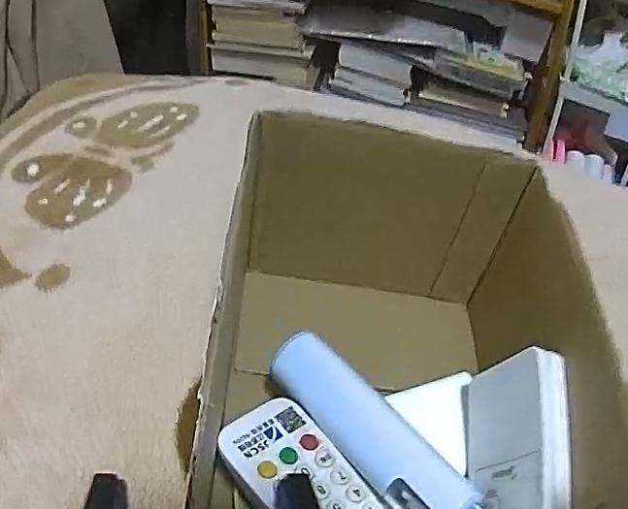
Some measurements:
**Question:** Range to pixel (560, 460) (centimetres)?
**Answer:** 21.0

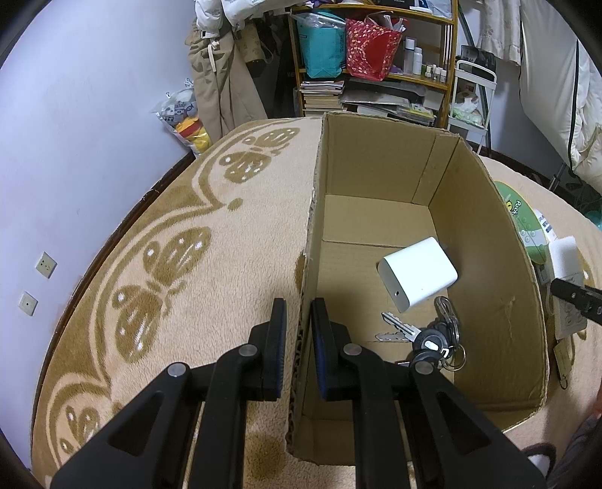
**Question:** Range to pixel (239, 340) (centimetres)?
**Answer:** 19.4

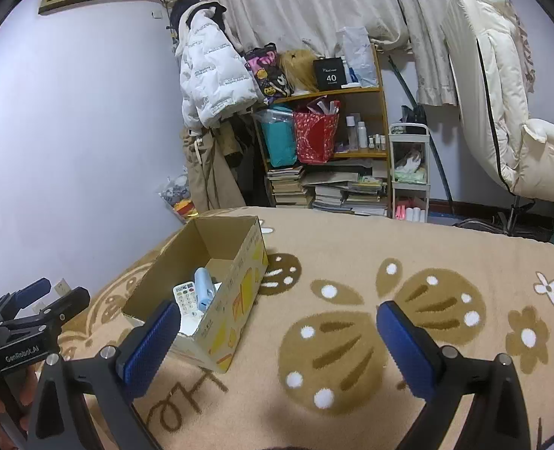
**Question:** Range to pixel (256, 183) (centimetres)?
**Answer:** 146.6

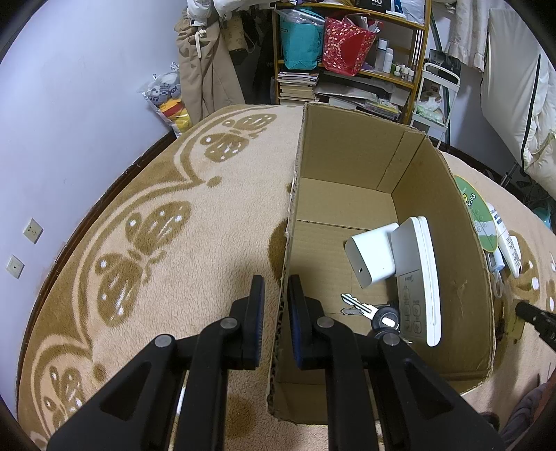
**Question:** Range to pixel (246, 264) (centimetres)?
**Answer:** 22.1

